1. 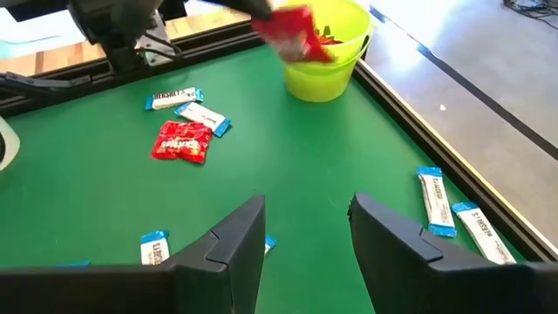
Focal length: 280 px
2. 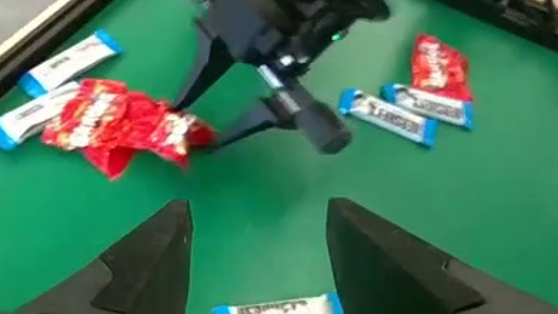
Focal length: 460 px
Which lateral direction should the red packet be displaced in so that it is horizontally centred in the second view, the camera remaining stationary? left
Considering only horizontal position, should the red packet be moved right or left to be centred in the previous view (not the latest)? right
